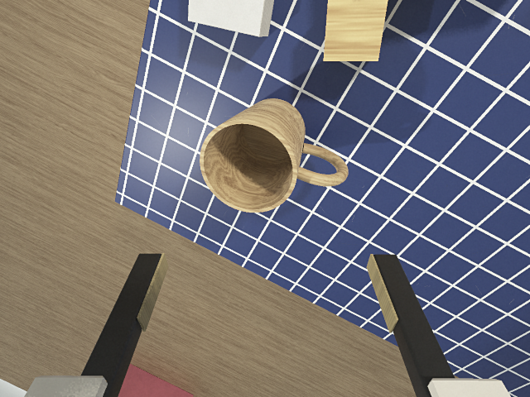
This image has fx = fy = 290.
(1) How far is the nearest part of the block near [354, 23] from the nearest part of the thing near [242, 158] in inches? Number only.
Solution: 2
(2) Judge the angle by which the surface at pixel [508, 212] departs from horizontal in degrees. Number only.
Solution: 0
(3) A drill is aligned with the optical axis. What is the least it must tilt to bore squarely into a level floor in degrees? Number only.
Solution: 32
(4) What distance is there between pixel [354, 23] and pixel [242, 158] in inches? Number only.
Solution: 6
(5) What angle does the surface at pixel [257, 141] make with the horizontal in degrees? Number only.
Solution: 0
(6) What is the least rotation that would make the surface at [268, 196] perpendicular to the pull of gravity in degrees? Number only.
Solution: 88
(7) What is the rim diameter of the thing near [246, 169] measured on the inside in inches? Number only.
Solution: 3
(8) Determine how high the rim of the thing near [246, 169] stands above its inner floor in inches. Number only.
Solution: 4
